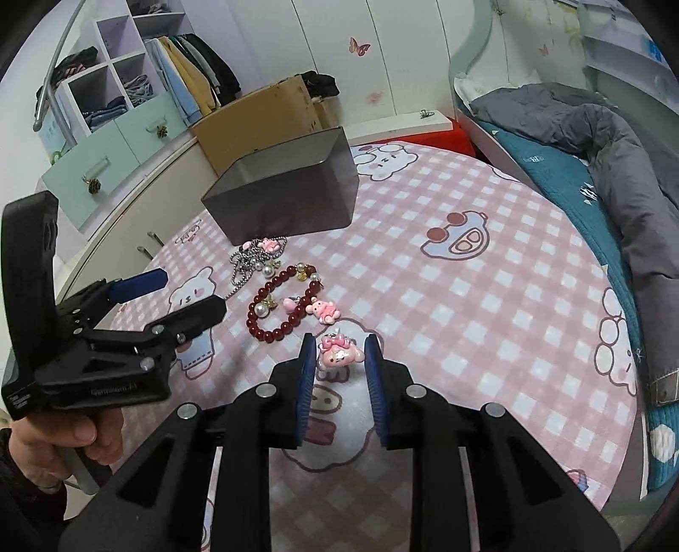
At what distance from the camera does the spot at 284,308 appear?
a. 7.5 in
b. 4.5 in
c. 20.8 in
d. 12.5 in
a
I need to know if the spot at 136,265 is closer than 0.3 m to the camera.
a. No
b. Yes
a
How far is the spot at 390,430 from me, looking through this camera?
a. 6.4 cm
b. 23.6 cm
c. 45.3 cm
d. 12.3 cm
a
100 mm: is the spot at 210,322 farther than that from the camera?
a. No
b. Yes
b
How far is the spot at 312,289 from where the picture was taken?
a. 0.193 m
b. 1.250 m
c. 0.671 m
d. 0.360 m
a
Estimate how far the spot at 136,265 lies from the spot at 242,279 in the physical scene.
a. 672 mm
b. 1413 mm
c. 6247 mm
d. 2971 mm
a
